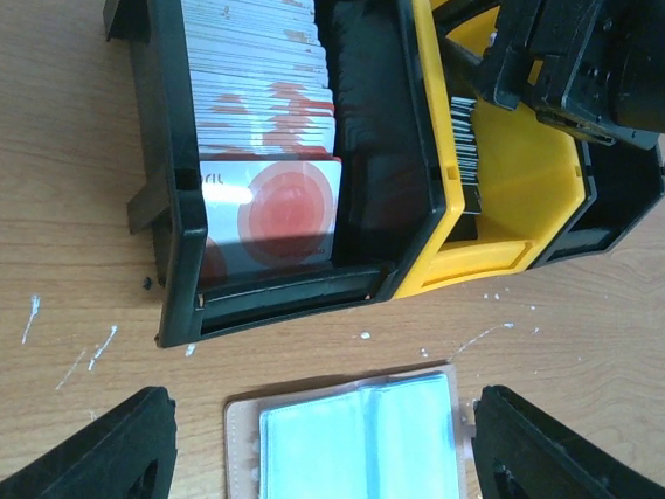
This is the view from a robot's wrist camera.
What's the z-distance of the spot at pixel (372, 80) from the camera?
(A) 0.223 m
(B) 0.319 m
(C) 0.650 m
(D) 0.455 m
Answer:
A
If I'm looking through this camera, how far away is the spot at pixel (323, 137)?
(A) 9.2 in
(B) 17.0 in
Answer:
A
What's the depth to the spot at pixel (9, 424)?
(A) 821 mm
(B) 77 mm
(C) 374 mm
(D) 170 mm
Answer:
D
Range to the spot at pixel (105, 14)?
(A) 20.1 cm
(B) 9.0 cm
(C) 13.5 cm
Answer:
A
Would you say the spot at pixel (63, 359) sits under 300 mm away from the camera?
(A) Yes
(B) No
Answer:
A
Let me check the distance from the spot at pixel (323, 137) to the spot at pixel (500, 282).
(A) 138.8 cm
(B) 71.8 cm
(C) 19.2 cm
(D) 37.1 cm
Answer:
C
